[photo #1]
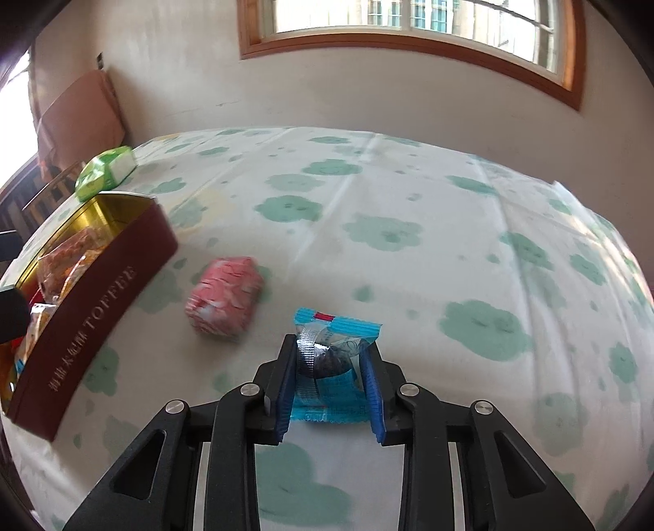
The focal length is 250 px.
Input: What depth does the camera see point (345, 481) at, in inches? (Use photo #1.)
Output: Approximately 3.5 in
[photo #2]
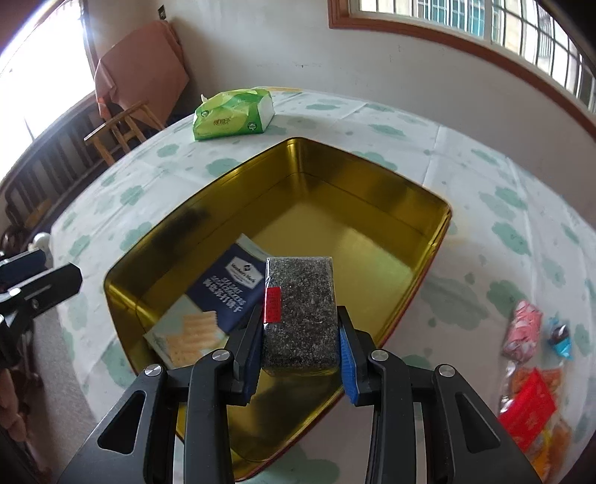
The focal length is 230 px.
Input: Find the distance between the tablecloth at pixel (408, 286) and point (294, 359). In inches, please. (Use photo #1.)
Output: Approximately 3.9 in
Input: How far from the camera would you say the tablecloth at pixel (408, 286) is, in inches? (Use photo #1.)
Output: Approximately 6.5 in
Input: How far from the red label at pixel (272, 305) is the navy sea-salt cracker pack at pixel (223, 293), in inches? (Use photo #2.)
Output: Approximately 2.6 in
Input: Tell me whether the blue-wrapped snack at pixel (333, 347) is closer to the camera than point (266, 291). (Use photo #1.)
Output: Yes
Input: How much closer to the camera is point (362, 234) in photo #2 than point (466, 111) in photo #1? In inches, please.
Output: 20.4 in
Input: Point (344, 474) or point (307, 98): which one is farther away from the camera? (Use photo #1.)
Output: Point (307, 98)
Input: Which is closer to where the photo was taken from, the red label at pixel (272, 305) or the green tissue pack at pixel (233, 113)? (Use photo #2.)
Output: The red label
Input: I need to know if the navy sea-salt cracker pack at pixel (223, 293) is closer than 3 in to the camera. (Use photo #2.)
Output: No
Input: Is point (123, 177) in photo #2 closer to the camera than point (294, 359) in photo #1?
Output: No
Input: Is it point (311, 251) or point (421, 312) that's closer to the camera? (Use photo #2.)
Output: Point (421, 312)
